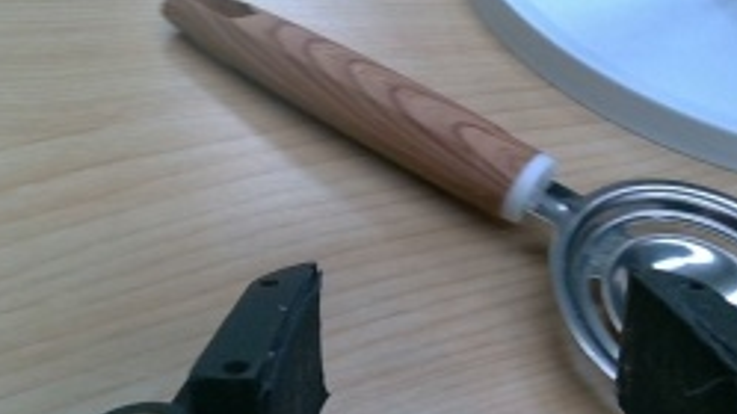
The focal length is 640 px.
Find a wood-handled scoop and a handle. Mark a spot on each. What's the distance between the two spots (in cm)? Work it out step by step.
Wood-handled scoop: at (673, 226), depth: about 16.0 cm
Handle: at (350, 90), depth: about 16.1 cm
Offset in the image plane: about 8.7 cm
Depth offset = 16.1 - 16.0 = 0.1 cm
Total distance = sqrt(offset in the image plane^2 + depth offset^2) = sqrt(8.7^2 + 0.1^2) = 8.7 cm
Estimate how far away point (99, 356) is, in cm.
12.6
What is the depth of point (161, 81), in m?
0.18
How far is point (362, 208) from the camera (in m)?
0.16
